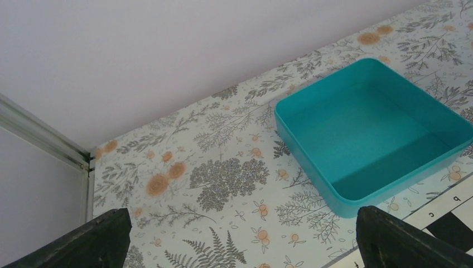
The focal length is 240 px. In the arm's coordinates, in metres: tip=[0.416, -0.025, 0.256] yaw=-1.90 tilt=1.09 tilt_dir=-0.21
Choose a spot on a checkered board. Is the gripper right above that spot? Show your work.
Checkered board: at (442, 218)
Going straight down, the gripper lands: below the image
Gap right in the image ≈ 0.187 m
Gap up in the image ≈ 0.061 m
Image right, in the arm's axes = (cos(yaw), sin(yaw)) = (cos(-1.90), sin(-1.90)) = (-0.323, -0.946)
Image up, in the arm's axes = (-sin(yaw), cos(yaw)) = (0.946, -0.323)
Move = gap right × image right + gap up × image up = 0.187 × (-0.323, -0.946) + 0.061 × (0.946, -0.323) = (-0.003, -0.197) m
New position = tip + move = (0.416, -0.025) + (-0.003, -0.197) = (0.413, -0.222) m
Distance to move = √((-0.003)² + (-0.197)²) = 0.197 m
Lined up (within 0.02 m)? 0.197 ≥ 0.02, so no
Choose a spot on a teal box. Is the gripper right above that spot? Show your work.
Teal box: at (371, 135)
Going straight down, the gripper lands: below the image
Gap right in the image ≈ 0.147 m
Gap up in the image ≈ 0.186 m
Image right, in the arm's axes = (cos(yaw), sin(yaw)) = (cos(-1.90), sin(-1.90)) = (-0.323, -0.946)
Image up, in the arm's axes = (-sin(yaw), cos(yaw)) = (0.946, -0.323)
Move = gap right × image right + gap up × image up = 0.147 × (-0.323, -0.946) + 0.186 × (0.946, -0.323) = (0.128, -0.199) m
New position = tip + move = (0.416, -0.025) + (0.128, -0.199) = (0.544, -0.224) m
Distance to move = √(0.128² + (-0.199)²) = 0.237 m
Lined up (within 0.02 m)? 0.237 ≥ 0.02, so no
